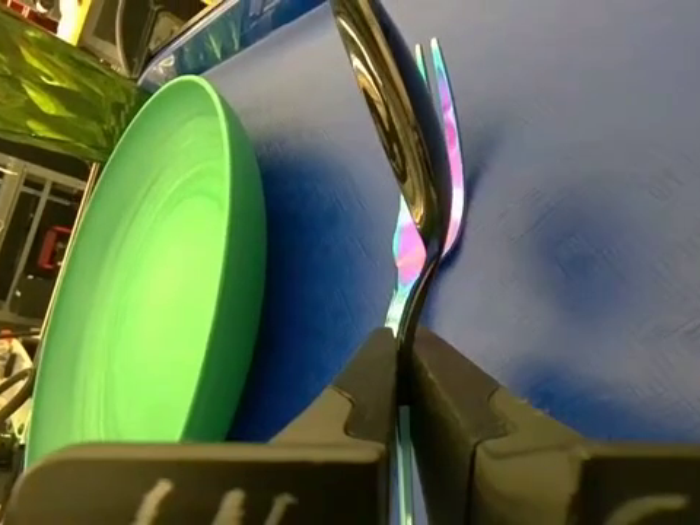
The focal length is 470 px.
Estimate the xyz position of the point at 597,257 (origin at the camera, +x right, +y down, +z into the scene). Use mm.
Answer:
(56, -1, 107)

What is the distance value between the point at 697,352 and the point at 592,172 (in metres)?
0.046

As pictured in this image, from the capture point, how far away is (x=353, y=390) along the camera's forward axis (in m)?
0.072

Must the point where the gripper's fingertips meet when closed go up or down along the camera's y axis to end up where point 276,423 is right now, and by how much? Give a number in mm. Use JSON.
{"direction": "down", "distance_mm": 41}

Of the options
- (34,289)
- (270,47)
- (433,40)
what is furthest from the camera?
(34,289)

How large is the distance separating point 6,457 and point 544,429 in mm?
466

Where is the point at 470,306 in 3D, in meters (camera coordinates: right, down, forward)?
(0.032, 0.012, 0.127)

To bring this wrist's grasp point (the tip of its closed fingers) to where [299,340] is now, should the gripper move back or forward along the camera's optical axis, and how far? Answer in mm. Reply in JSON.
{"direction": "forward", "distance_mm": 67}

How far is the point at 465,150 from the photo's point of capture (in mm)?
142

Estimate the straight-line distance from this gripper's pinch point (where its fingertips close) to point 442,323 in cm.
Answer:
2.8

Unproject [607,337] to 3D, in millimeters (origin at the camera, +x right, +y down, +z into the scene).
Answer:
(56, 16, 101)

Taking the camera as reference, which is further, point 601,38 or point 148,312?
point 148,312

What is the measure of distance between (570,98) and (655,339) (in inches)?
2.53

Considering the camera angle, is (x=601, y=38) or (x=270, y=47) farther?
(x=270, y=47)

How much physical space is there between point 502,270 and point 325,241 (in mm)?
76

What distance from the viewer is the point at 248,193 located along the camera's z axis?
174 mm

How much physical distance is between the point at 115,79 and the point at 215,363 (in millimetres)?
281

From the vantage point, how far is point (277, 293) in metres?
0.194

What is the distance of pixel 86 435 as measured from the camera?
27.7 cm

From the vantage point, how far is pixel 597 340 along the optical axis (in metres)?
0.102

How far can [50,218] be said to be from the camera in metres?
3.428

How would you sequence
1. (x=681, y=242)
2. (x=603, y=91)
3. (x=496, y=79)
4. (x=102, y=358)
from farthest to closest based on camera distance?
(x=102, y=358) → (x=496, y=79) → (x=603, y=91) → (x=681, y=242)

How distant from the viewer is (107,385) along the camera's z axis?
28.7 centimetres

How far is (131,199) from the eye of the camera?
12.17 inches

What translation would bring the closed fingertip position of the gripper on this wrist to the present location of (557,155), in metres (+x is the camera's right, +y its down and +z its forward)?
(0.043, -0.046, 0.011)

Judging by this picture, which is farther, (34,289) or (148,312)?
(34,289)
